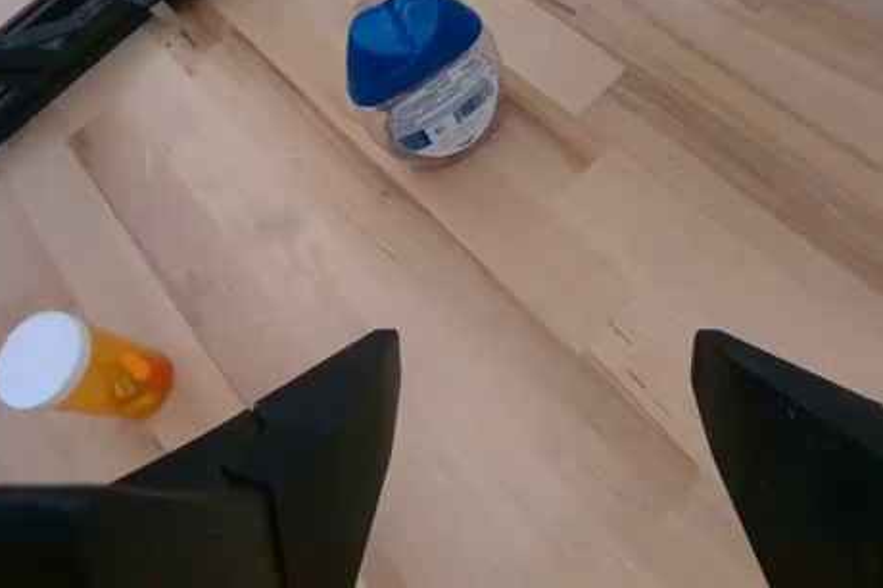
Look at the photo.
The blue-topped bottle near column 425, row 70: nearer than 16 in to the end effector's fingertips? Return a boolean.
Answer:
True
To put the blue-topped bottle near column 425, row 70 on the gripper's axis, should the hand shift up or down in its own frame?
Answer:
up
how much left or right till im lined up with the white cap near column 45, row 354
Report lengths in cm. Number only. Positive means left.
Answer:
+21.3
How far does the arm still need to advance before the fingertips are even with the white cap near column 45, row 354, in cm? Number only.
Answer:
14.8
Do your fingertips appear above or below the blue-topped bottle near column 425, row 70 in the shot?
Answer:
Below
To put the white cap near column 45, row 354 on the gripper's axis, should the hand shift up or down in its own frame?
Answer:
down
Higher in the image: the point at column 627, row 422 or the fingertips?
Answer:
The fingertips
